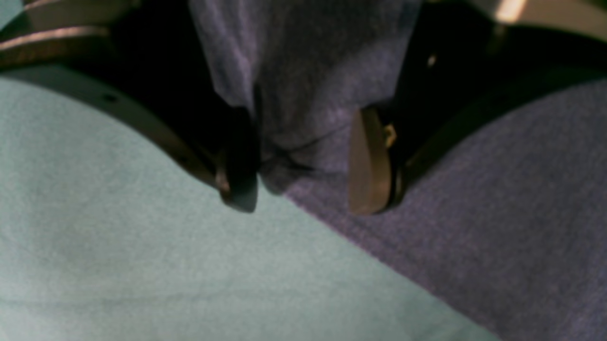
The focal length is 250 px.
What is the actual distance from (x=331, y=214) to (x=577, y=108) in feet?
0.373

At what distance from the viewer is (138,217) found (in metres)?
0.133

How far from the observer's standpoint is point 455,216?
0.121 meters

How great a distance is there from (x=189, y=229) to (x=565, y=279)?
191mm

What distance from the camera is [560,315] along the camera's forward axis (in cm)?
12.8

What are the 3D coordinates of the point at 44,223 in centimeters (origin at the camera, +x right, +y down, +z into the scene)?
(-13.9, 2.8, 13.6)

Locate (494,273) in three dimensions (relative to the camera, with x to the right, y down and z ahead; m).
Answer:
(0.093, 0.050, 0.125)

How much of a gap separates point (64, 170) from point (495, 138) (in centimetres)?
20.5

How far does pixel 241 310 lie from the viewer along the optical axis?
14.2 centimetres

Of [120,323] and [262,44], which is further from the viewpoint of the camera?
[120,323]

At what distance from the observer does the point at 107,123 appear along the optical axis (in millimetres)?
123

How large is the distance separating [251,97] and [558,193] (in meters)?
0.143

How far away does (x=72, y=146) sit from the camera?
4.97 inches

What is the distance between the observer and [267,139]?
11.0 centimetres

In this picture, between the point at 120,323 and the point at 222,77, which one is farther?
the point at 120,323

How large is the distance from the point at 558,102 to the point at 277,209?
0.431 ft

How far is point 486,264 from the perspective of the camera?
0.408 ft

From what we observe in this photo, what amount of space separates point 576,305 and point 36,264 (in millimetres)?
295

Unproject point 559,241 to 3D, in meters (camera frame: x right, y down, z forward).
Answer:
(0.122, 0.033, 0.119)

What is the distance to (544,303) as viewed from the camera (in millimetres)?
127
